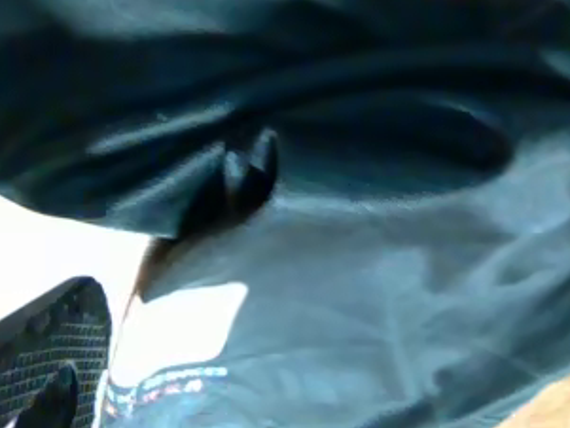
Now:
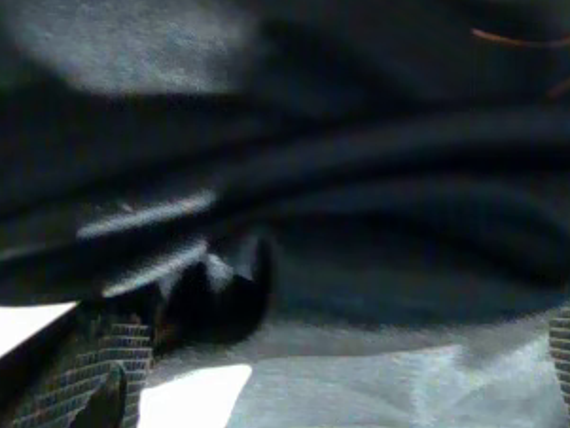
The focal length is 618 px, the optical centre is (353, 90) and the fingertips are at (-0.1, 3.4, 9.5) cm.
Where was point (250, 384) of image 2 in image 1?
[245, 306]
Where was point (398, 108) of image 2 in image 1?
[371, 43]
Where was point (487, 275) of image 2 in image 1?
[442, 166]
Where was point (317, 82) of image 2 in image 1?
[307, 25]
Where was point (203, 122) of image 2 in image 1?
[218, 54]
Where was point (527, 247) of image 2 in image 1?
[473, 146]
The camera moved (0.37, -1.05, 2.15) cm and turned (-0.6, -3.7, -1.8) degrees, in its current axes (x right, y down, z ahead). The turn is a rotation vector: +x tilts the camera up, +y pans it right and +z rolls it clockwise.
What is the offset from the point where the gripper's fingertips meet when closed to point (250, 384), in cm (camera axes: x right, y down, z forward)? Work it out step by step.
Same point in image 1: (245, 306)
Lens distortion: small
Without the rotation = (245, 306) rotated by (0.6, 3.7, 1.8) degrees = (280, 294)
Parallax in y = 294 − 384 = -90 px
Pixels from centre = 294 − 90 = 204 px
Depth = (focal length × move down − pixels from centre × move ahead) / parallax = (618 × (-1.05) − 204 × 2.15) / (-90) = (-648.9 − 438.6) / (-90) = -1087.5 / (-90) = 12.1 cm
Right of the camera = (x − centre x) × depth / focal length = (250 − 353) × 12.1 / 618 = -2.0 cm
Down from the camera = (y − centre y) × depth / focal length = (384 − 90) × 12.1 / 618 = 5.8 cm
From the fingertips = (right, down, depth) − fingertips = (-2.0, 5.8, 12.1) − (-0.1, 3.4, 9.5) = (-1.9, 2.4, 2.6) cm
Is that point where the fingertips would close? no
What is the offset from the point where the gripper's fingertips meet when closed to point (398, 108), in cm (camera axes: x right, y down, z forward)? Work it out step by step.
Same point in image 1: (371, 43)
Lens distortion: small
Without the rotation = (371, 43) rotated by (0.6, 3.7, 1.8) degrees = (413, 38)
Parallax in y = 38 − 108 = -70 px
Pixels from centre = 38 − 90 = -52 px
Depth = (focal length × move down − pixels from centre × move ahead) / parallax = (618 × (-1.05) − (-52) × 2.15) / (-70) = (-648.9 − (-111.8)) / (-70) = -537.1 / (-70) = 7.7 cm
Right of the camera = (x − centre x) × depth / focal length = (398 − 353) × 7.7 / 618 = 0.6 cm
Down from the camera = (y − centre y) × depth / focal length = (108 − 90) × 7.7 / 618 = 0.2 cm
From the fingertips = (right, down, depth) − fingertips = (0.6, 0.2, 7.7) − (-0.1, 3.4, 9.5) = (0.7, -3.2, -1.8) cm
Is that point where the fingertips would close? no
